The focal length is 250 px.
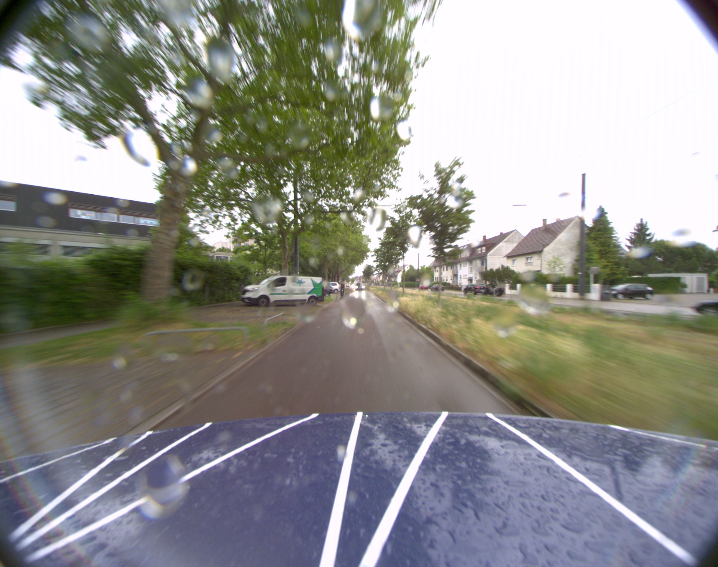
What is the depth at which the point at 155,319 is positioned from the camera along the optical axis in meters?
6.26

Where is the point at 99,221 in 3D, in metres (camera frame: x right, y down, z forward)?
(-33.48, -8.32, 32.32)

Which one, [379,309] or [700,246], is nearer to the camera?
[379,309]

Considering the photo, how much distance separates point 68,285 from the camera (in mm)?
7907

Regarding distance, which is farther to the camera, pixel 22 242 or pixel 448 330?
pixel 22 242

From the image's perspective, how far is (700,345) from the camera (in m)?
7.03

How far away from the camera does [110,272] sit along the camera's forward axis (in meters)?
9.04

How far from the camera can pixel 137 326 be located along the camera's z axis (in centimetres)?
619

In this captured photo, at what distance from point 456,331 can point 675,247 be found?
208 ft

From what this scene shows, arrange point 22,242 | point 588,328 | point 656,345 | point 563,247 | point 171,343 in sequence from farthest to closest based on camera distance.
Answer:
1. point 563,247
2. point 22,242
3. point 588,328
4. point 656,345
5. point 171,343

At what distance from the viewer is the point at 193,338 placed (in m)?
5.55

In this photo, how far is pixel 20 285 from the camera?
21.8ft

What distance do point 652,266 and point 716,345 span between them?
184ft

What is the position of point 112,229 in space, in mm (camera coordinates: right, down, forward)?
(-32534, -7486, 33033)

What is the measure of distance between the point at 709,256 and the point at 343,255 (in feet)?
199

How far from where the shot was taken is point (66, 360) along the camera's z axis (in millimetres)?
4819

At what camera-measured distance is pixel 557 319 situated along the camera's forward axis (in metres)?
12.4

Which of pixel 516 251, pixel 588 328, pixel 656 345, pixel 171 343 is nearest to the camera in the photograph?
pixel 171 343

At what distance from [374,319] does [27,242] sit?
17367 mm

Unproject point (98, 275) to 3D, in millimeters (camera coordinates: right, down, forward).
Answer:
(-9316, -382, 8963)

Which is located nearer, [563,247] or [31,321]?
[31,321]

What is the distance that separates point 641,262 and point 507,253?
81.2 ft

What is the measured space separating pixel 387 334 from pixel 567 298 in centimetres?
2505
